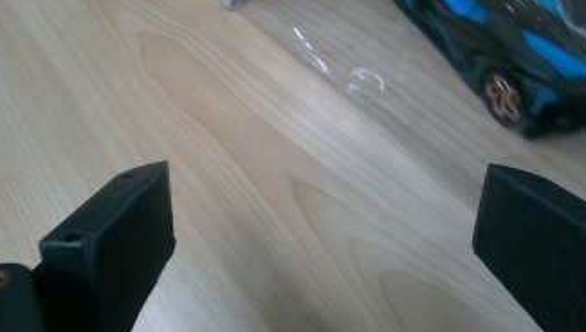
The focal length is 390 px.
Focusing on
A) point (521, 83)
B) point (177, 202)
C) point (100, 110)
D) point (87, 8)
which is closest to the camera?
point (521, 83)

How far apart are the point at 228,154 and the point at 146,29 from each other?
0.100 meters

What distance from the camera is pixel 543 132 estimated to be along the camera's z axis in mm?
142

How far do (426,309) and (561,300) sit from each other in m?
0.051

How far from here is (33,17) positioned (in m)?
0.235

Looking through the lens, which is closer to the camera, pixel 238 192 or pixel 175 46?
pixel 238 192

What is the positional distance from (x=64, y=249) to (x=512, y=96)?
14.0 centimetres

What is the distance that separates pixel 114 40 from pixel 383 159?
0.159 m

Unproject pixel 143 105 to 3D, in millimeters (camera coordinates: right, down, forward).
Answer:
(-70, -28, 182)

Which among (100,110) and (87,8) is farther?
(87,8)

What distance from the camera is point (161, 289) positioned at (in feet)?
0.444

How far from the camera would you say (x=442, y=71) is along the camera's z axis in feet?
0.543

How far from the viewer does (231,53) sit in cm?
19.1

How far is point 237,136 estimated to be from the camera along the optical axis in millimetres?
164

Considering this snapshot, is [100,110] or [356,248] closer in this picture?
[356,248]

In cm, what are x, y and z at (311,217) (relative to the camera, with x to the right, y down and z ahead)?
(0.6, 1.8, 14.1)

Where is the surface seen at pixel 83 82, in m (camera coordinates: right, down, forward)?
(-0.107, -0.043, 0.197)

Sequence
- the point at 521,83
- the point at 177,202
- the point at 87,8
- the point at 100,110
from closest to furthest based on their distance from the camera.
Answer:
the point at 521,83 < the point at 177,202 < the point at 100,110 < the point at 87,8

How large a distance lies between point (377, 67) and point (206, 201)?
9.3 centimetres

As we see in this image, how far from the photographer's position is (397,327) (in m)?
0.118

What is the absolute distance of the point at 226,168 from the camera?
15.7cm

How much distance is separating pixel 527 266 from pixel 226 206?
10.0 centimetres

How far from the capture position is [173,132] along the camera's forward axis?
0.561 feet
